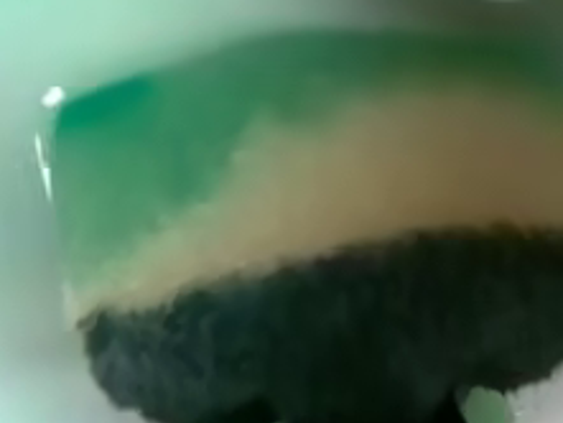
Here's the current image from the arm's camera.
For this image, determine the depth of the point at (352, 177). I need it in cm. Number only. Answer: 7.6
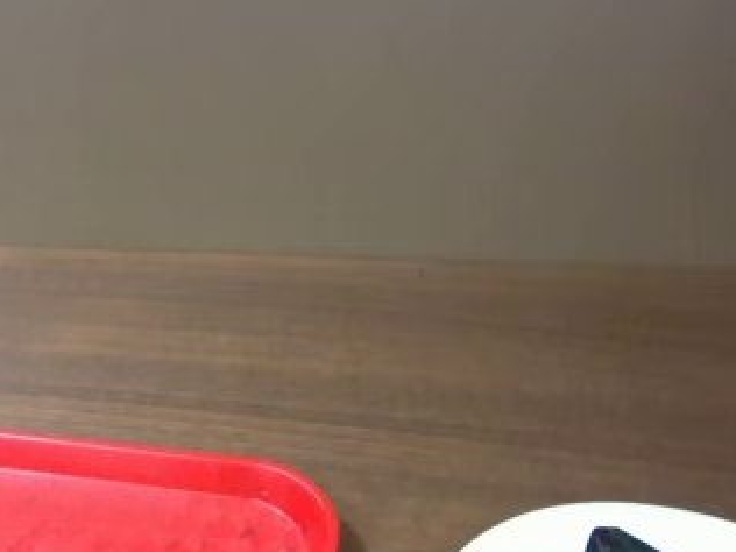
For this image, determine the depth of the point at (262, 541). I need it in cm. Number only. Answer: 33.7
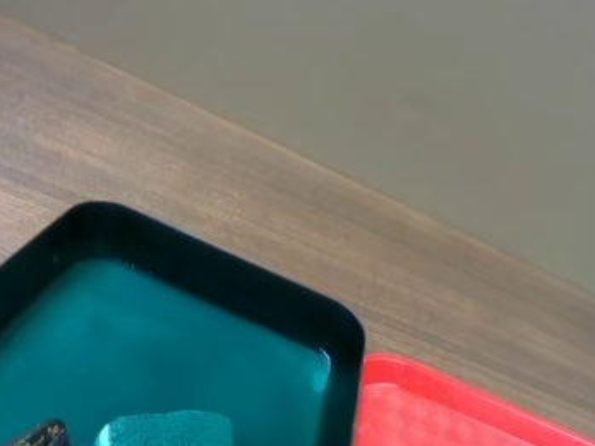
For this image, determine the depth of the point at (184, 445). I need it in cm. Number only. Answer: 24.1
